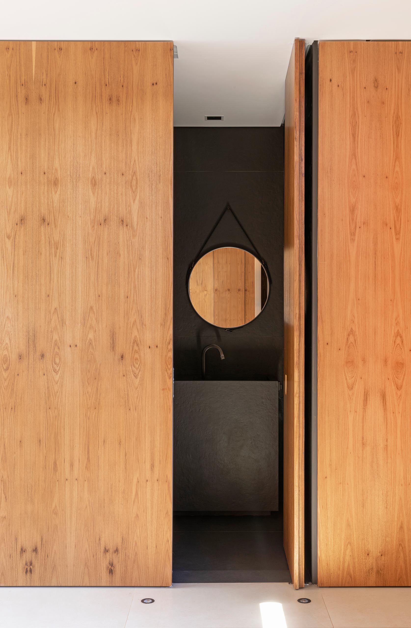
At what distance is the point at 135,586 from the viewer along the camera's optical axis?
246 cm

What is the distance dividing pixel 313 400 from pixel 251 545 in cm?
111

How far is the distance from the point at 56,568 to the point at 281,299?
2.26 metres

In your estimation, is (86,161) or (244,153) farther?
(244,153)

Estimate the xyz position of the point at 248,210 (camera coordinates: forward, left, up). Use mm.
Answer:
(3627, -319, 767)

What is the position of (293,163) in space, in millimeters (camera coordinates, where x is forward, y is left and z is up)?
(2559, -456, 783)

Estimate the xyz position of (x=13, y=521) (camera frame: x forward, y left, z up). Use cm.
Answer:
(247, 97, -104)

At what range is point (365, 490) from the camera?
2.46 meters

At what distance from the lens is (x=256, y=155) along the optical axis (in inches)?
143

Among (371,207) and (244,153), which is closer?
(371,207)

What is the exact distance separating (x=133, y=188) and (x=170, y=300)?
597mm

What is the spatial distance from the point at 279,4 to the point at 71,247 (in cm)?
147

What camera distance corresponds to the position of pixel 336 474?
2451 mm

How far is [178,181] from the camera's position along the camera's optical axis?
364 cm

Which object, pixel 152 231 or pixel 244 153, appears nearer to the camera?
pixel 152 231

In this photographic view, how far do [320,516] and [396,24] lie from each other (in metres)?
2.39

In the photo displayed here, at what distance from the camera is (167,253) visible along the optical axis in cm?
248

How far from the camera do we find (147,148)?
248cm

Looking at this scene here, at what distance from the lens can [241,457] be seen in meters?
3.33

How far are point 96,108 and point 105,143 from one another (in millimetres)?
182

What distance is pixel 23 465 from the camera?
2.47 m
